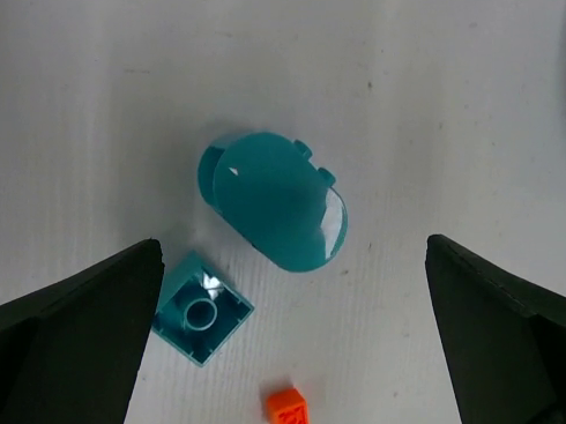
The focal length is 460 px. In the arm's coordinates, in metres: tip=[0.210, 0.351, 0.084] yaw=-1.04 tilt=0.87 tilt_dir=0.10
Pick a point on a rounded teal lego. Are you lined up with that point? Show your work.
Rounded teal lego: pixel (259, 180)
Going straight down, the gripper lands at: (263, 233)
Offset right in the image ~ -0.001 m
Offset up in the image ~ 0.020 m
Image right, in the arm's axes = (cos(yaw), sin(yaw)) = (cos(-1.04), sin(-1.04)) = (0.506, -0.862)
Image up, in the arm's axes = (-sin(yaw), cos(yaw)) = (0.862, 0.506)
Move = offset right * image right + offset up * image up = -0.001 * (0.506, -0.862) + 0.020 * (0.862, 0.506) = (0.017, 0.011) m
Target = tip + move = (0.210, 0.351) + (0.017, 0.011) = (0.227, 0.362) m
Distance to move = sqrt(0.017**2 + 0.011**2) = 0.02025 m
Lined up (within 0.02 m)? 0.02025 >= 0.02, so no
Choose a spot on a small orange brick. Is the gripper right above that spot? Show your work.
Small orange brick: pixel (285, 406)
Going straight down, the gripper lands at: (263, 233)
Offset right in the image ~ 0.018 m
Offset up in the image ~ -0.087 m
Image right, in the arm's axes = (cos(yaw), sin(yaw)) = (cos(-1.04), sin(-1.04)) = (0.506, -0.862)
Image up, in the arm's axes = (-sin(yaw), cos(yaw)) = (0.862, 0.506)
Move = offset right * image right + offset up * image up = 0.018 * (0.506, -0.862) + (-0.087) * (0.862, 0.506) = (-0.066, -0.060) m
Target = tip + move = (0.210, 0.351) + (-0.066, -0.060) = (0.144, 0.291) m
Distance to move = sqrt((-0.066)**2 + (-0.060)**2) = 0.089 m
Lined up (within 0.02 m)? 0.089 >= 0.02, so no
